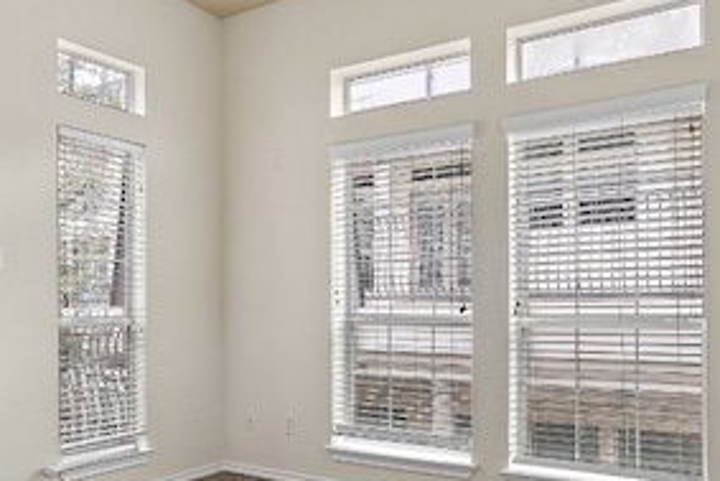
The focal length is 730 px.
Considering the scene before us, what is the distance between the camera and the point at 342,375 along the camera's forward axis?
15.2ft

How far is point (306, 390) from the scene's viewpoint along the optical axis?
472cm

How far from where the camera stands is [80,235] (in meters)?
4.25

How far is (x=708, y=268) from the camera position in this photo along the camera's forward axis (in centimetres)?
348

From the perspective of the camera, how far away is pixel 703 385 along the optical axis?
11.3 feet

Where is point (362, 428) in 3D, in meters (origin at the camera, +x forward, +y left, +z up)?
(4.53, -0.01, -1.20)

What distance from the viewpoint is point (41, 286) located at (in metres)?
3.96

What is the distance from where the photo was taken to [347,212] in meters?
4.68

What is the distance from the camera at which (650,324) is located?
361 cm

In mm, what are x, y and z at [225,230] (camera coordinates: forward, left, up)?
(5177, 961, 55)

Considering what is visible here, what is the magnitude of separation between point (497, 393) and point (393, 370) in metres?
0.72

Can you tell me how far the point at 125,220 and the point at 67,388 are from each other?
3.59ft

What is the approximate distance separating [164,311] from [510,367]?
2.22 m

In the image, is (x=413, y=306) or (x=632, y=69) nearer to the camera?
(x=632, y=69)

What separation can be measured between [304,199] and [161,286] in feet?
3.55

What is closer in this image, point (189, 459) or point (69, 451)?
point (69, 451)

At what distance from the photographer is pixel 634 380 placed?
3.65 metres

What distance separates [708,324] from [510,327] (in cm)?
97

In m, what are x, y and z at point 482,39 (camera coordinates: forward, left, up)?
(4.22, -0.66, 1.09)

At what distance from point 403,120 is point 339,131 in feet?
1.49

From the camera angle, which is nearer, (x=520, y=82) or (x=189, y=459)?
(x=520, y=82)
